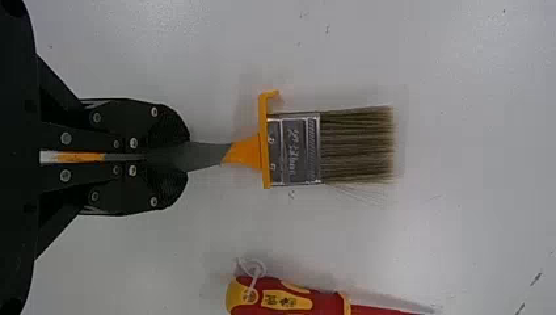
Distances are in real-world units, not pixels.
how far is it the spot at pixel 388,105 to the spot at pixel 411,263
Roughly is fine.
0.14 meters

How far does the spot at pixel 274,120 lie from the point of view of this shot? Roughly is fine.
0.19 meters

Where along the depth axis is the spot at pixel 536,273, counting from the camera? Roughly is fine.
0.27 meters

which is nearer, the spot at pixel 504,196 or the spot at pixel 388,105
the spot at pixel 388,105

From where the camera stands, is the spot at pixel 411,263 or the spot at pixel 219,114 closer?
the spot at pixel 219,114

